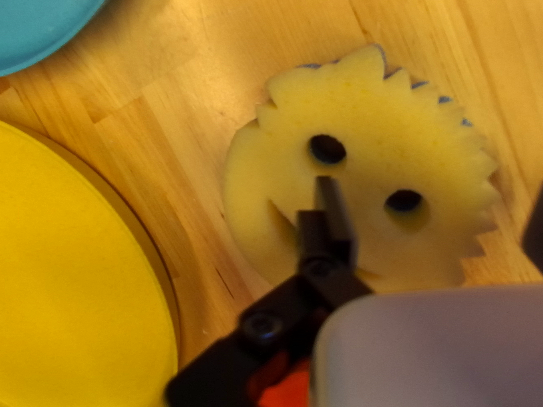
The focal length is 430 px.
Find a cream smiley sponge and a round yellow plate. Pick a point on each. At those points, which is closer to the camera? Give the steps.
Cream smiley sponge: pixel (353, 127), depth: about 15.2 cm
Round yellow plate: pixel (27, 325), depth: about 29.0 cm
Comparison: 15.2 < 29.0
Closer: cream smiley sponge
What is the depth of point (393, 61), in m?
0.171
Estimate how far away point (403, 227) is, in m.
0.138
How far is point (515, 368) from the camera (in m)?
0.065
